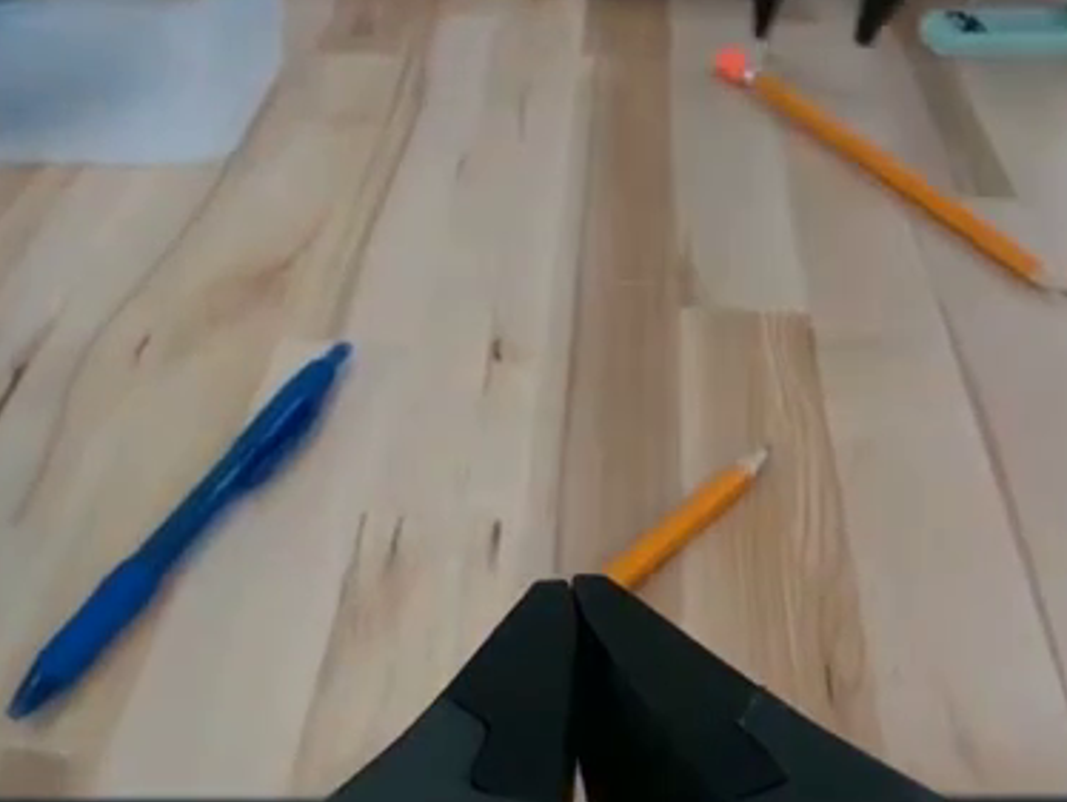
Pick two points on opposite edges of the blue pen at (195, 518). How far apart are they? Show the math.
Physical span: about 14.2 cm
Edge pixels: (11, 716), (350, 353)
Apparent span = sqrt((350 - 11)^2 + (716 - 353)^2) = 497 px
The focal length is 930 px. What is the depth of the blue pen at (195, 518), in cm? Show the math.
Distance = focal length * physical span / apparent span = 930 * 14.2 / 497 = 26.6 cm
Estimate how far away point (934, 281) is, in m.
0.321
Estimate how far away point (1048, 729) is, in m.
0.208
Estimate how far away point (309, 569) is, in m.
0.242
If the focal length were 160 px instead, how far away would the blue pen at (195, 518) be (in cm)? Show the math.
Distance = focal length * physical span / apparent span = 160 * 14.2 / 497 = 4.6 cm
